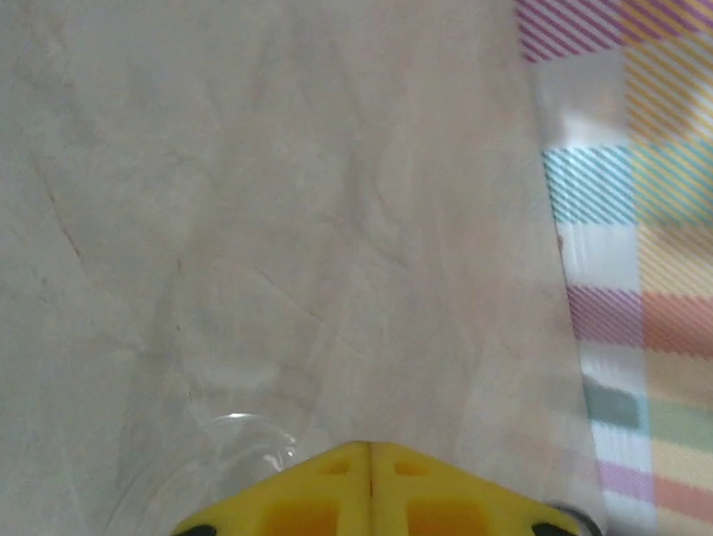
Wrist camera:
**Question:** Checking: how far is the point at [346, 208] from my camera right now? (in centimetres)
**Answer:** ~29.2 centimeters.

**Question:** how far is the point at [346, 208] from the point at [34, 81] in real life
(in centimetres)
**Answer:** ~16.1 centimeters.

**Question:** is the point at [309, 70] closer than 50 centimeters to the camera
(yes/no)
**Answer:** Yes.

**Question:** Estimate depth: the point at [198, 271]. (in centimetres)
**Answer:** ~22.5 centimeters.

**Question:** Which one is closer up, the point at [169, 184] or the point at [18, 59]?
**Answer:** The point at [18, 59].

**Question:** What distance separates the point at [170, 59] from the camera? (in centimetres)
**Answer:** ~20.6 centimeters.

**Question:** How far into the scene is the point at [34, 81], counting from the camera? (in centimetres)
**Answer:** ~17.2 centimeters.

